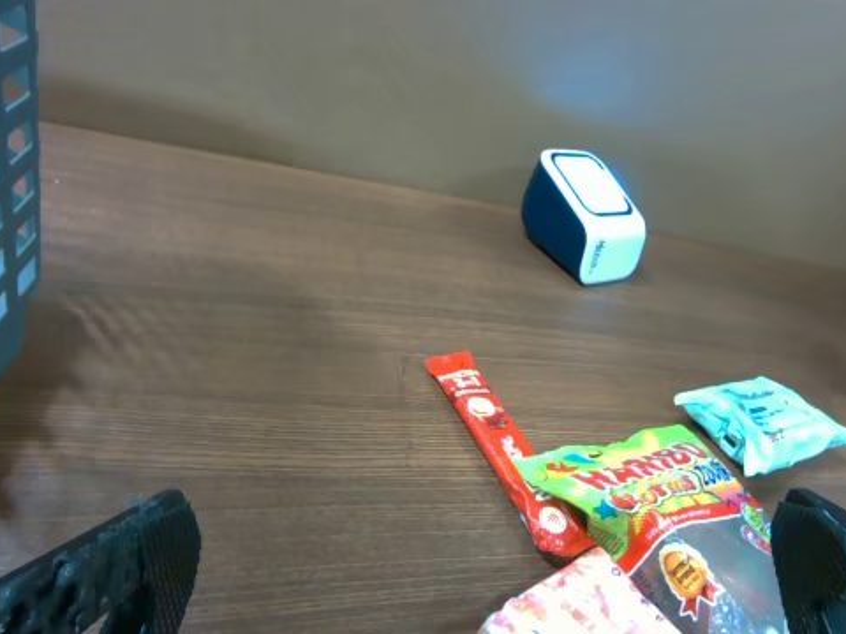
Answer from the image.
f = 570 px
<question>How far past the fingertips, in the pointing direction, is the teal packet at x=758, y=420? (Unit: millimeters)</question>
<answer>approximately 252 millimeters</answer>
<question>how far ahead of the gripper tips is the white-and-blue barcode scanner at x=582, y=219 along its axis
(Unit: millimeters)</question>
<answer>approximately 435 millimeters</answer>
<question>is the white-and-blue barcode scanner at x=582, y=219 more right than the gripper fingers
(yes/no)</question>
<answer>yes</answer>
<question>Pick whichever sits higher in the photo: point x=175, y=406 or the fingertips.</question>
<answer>point x=175, y=406</answer>
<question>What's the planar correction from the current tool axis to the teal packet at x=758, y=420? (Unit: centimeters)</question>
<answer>19 centimeters to the right, then 16 centimeters down</answer>
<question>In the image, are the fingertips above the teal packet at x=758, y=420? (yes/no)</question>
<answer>no</answer>
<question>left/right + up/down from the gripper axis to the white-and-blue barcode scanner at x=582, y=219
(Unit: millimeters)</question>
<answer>84 millimeters to the right, then 75 millimeters down</answer>
